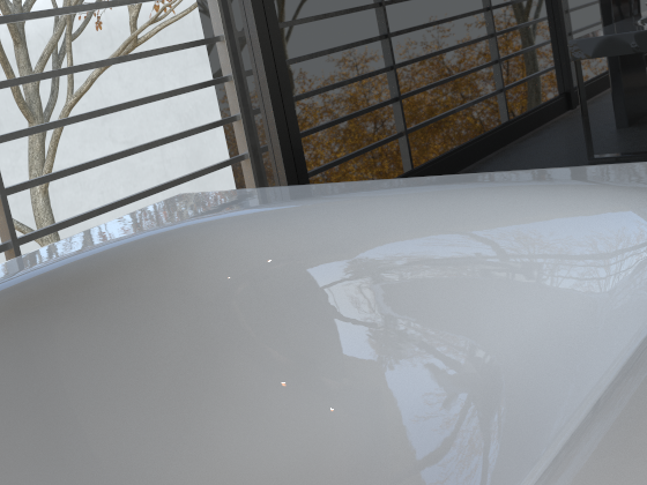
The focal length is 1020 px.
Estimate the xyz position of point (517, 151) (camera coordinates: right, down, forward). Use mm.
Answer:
(568, -266, 2974)

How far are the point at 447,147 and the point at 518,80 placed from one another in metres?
0.32

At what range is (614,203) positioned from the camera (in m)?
1.41

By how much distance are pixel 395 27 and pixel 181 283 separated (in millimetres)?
1579

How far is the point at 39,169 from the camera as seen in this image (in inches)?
693

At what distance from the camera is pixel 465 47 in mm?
2964

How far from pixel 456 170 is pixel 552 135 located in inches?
13.1

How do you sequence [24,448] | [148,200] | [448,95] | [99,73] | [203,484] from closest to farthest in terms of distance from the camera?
[24,448] → [203,484] → [448,95] → [148,200] → [99,73]

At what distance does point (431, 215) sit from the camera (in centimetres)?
164

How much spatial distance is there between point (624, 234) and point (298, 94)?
2.09 meters

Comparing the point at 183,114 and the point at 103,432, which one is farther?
the point at 183,114

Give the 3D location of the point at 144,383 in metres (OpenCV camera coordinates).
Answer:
(-0.28, 0.23, 1.67)

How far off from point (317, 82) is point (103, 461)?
193cm

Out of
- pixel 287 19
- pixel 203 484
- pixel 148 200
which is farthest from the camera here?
pixel 148 200

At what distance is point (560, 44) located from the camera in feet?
9.20

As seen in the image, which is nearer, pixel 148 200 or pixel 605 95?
pixel 605 95

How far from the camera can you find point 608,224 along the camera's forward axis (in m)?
1.39

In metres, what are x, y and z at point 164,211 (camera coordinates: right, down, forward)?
(-0.30, -0.06, 1.96)

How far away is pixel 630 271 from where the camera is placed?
1319mm

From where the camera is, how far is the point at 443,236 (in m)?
1.61

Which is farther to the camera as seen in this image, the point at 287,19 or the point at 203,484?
the point at 287,19

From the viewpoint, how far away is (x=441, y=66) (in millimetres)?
3022

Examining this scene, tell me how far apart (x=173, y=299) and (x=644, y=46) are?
1582 mm
